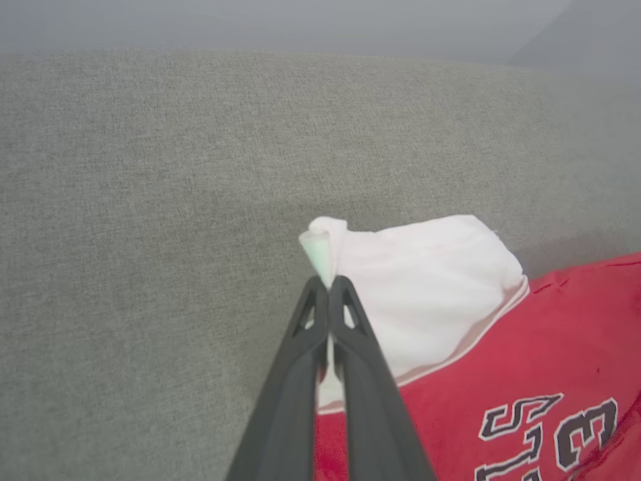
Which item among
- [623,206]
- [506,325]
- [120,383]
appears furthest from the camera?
[623,206]

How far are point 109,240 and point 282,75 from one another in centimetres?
17.7

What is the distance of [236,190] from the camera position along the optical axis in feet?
0.724

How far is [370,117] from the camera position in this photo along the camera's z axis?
274 mm

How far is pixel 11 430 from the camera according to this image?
0.532 feet

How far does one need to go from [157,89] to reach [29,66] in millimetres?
79

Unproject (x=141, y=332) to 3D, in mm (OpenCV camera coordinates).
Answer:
(-100, 51, 186)

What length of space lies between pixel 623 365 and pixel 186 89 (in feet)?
1.451

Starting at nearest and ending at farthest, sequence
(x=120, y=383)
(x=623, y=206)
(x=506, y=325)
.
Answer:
(x=120, y=383) → (x=506, y=325) → (x=623, y=206)

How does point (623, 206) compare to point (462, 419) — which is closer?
point (462, 419)

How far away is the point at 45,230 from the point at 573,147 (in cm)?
48.7

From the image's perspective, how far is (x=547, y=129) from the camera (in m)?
0.347

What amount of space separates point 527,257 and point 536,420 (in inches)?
5.15

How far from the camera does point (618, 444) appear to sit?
0.263 m

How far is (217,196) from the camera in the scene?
0.216 metres

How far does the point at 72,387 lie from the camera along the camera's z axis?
6.79 inches

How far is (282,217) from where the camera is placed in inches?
8.82

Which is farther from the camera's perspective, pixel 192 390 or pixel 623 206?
pixel 623 206

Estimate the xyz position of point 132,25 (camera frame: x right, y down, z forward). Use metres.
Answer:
(-0.206, -0.236, 0.350)

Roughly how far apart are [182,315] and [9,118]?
0.161m

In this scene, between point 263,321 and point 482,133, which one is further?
point 482,133

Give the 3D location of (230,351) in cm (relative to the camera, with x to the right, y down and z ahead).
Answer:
(-5.3, 6.5, 19.6)

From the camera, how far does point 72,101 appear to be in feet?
0.685
